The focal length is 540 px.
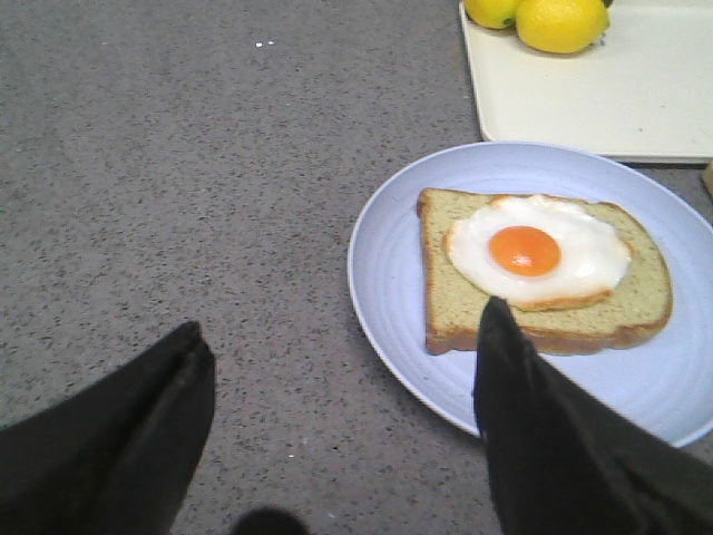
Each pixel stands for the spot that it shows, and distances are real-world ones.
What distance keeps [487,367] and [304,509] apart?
0.609 feet

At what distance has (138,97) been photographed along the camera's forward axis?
1.555 ft

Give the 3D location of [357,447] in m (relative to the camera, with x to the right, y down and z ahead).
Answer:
(0.000, 0.103, 0.275)

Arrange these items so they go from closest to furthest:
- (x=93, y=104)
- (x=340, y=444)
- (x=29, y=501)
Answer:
(x=29, y=501) < (x=340, y=444) < (x=93, y=104)

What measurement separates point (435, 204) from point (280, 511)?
0.198m

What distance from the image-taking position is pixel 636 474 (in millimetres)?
68

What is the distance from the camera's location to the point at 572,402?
0.083 metres

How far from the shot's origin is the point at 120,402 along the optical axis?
3.09 inches

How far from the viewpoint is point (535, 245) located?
1.027 feet

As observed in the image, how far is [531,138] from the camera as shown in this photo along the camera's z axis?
0.437m

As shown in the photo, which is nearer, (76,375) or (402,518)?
(402,518)

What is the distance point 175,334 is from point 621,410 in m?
0.261

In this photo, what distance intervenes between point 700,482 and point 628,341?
0.261 meters

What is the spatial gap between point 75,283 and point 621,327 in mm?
320

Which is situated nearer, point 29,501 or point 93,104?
point 29,501

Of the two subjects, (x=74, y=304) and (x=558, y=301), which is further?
(x=74, y=304)

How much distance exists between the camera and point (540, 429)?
87 mm

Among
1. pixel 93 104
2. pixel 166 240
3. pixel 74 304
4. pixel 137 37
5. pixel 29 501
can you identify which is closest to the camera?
pixel 29 501

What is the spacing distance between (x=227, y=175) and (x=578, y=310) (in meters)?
0.258

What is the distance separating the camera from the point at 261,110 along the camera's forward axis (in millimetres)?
463

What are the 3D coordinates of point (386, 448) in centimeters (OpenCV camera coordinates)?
(1.4, 10.3, 27.5)

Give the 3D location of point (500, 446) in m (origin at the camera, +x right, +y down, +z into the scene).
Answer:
(0.026, 0.037, 0.100)

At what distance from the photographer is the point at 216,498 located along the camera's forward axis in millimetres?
259
